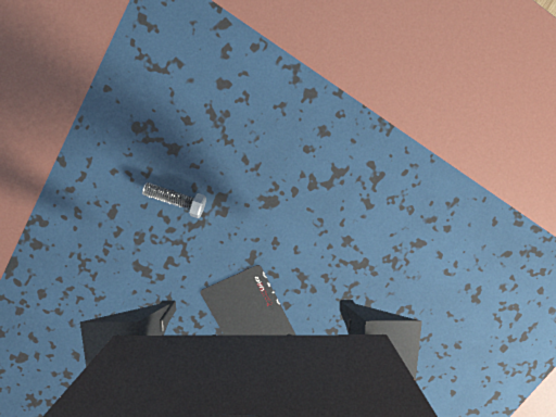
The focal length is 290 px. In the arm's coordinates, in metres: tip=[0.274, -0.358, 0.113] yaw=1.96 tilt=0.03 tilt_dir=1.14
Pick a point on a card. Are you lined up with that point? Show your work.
Card: pixel (247, 305)
Spot straight below the gripper: (260, 273)
Gap right in the picture ≈ -0.010 m
Gap up in the picture ≈ -0.028 m
Picture right, in the arm's axes = (cos(yaw), sin(yaw)) = (cos(1.96), sin(1.96)) = (-0.379, 0.925)
Picture up, in the arm's axes = (-sin(yaw), cos(yaw)) = (-0.925, -0.379)
Move = gap right × picture right + gap up × picture up = -0.010 × (-0.379, 0.925) + (-0.028) × (-0.925, -0.379) = (0.030, 0.001) m
Goal = tip + move = (0.274, -0.358) + (0.030, 0.001) = (0.304, -0.357) m
Distance to move = √(0.030² + 0.001²) = 0.030 m
Lined up (within 0.02 m)? 0.030 ≥ 0.02, so no
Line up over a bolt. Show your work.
Bolt: pixel (176, 199)
Spot straight below the gripper: (260, 273)
Gap right in the picture ≈ -0.058 m
Gap up in the picture ≈ 0.062 m
Picture right, in the arm's axes = (cos(yaw), sin(yaw)) = (cos(1.96), sin(1.96)) = (-0.379, 0.925)
Picture up, in the arm's axes = (-sin(yaw), cos(yaw)) = (-0.925, -0.379)
Move = gap right × picture right + gap up × picture up = -0.058 × (-0.379, 0.925) + 0.062 × (-0.925, -0.379) = (-0.035, -0.077) m
Goal = tip + move = (0.274, -0.358) + (-0.035, -0.077) = (0.239, -0.435) m
Distance to move = √((-0.035)² + (-0.077)²) = 0.085 m
Already lined up (within 0.02 m)? 0.085 ≥ 0.02, so no
